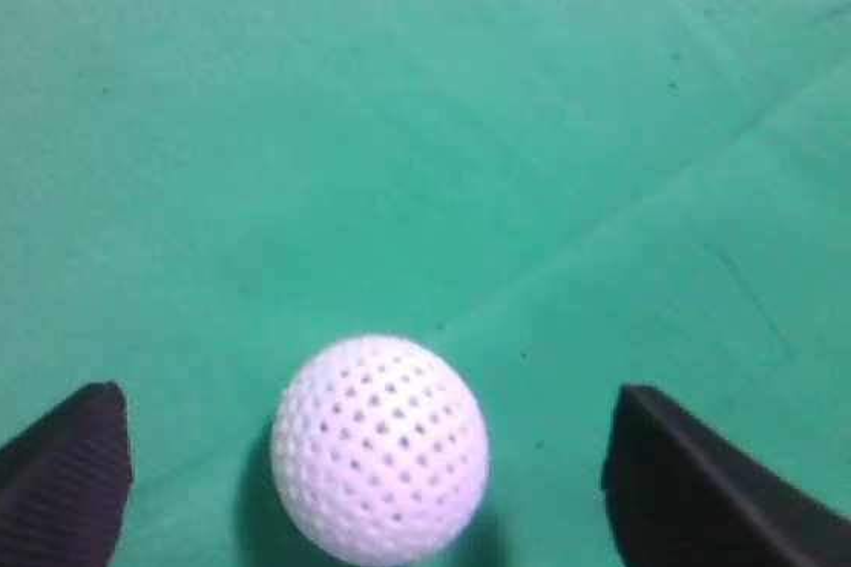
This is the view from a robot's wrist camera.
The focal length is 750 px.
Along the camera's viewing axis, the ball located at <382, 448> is 123mm out.
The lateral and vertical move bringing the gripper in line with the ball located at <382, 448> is 1mm to the right and 2mm down.
